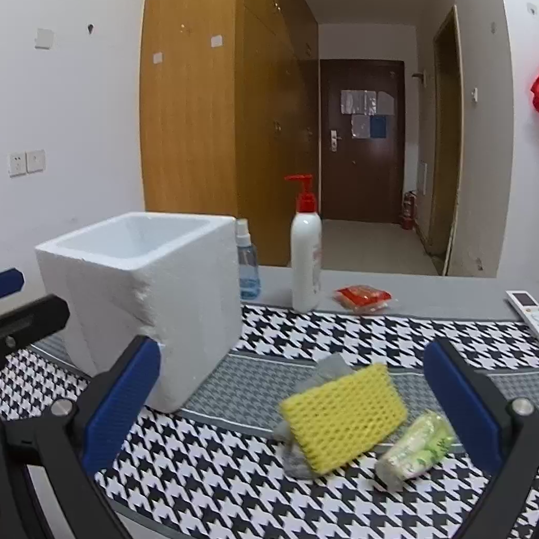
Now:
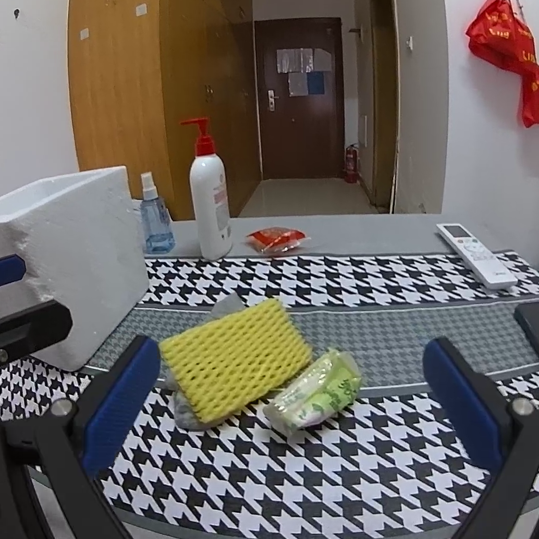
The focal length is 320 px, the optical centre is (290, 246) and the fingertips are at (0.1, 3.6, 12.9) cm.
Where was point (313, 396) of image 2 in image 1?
[418, 452]
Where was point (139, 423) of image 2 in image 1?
[246, 470]
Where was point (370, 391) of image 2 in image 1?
[455, 447]
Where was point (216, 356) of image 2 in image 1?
[333, 415]
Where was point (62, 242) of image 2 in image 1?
[178, 292]
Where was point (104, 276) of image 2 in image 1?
[209, 324]
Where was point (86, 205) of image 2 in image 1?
[200, 256]
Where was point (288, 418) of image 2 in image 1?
[399, 471]
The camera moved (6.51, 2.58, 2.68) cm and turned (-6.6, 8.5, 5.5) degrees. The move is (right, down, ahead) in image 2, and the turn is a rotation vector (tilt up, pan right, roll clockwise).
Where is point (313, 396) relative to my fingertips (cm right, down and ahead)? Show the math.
Same point in image 1: (418, 452)
Lens distortion: too large to triangulate
Depth ~ 19.5 cm
Right of the camera ~ 1.5 cm
Down from the camera ~ 9.9 cm
Offset = (right, down, depth) - fingertips = (1.5, 9.9, 19.5) - (0.1, 3.6, 12.9) = (1.4, 6.3, 6.6) cm
Between the fingers? no
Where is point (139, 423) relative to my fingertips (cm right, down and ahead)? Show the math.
Same point in image 1: (246, 470)
Lens distortion: too large to triangulate
Depth ~ 20.2 cm
Right of the camera ~ -11.8 cm
Down from the camera ~ 13.8 cm
Offset = (right, down, depth) - fingertips = (-11.8, 13.8, 20.2) - (0.1, 3.6, 12.9) = (-11.9, 10.2, 7.3) cm
Between the fingers? no
